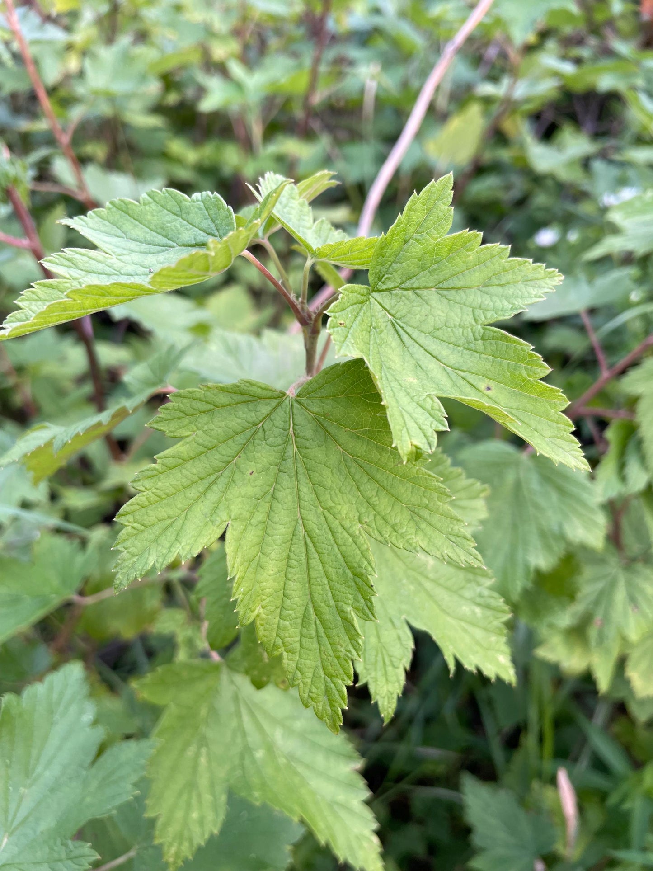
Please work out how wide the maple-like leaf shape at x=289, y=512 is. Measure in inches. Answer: It measures about 2.7 inches.
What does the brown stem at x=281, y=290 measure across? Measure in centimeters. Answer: 0.2 centimeters wide.
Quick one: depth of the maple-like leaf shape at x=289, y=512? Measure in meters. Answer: Around 0.154 meters.
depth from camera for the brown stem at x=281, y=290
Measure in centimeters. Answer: Approximately 16.6 centimeters.
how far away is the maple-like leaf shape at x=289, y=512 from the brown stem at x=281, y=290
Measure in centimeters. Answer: ~5.3 centimeters
